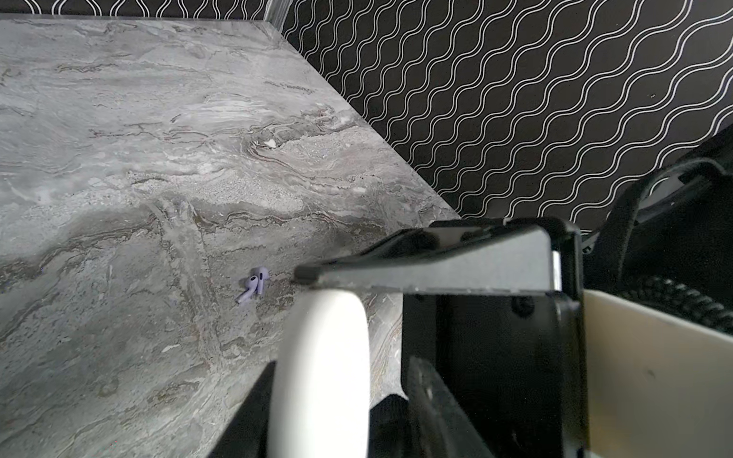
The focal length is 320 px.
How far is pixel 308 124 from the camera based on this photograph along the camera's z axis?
0.617m

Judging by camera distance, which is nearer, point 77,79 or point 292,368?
point 292,368

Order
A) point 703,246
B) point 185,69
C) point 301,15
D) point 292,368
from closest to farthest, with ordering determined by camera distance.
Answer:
point 292,368, point 703,246, point 185,69, point 301,15

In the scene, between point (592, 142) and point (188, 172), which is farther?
point (592, 142)

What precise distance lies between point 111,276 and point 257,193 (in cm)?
20.0

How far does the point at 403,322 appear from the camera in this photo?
0.163 m

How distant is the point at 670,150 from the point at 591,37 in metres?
0.221

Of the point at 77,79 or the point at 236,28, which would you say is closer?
the point at 77,79

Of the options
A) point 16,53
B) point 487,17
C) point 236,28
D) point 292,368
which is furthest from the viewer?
point 236,28

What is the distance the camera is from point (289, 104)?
0.618m

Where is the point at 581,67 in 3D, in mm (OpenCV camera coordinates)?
(376, -266, 553)

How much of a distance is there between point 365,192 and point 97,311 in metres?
0.419

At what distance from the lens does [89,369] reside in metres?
0.268

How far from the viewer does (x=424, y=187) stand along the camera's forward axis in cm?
73.2

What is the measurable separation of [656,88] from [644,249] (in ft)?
1.804

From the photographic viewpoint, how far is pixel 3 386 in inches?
9.31

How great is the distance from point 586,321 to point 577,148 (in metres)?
0.615

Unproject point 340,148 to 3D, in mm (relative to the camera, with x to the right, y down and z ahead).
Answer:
(-54, -154, 632)

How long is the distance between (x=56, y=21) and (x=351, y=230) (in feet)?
1.704

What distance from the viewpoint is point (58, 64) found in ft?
1.265

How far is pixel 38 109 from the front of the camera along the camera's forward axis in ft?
1.131

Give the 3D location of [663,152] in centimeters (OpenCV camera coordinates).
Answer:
(50.4, -12.3, 55.7)

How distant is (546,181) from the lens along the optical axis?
0.665 meters
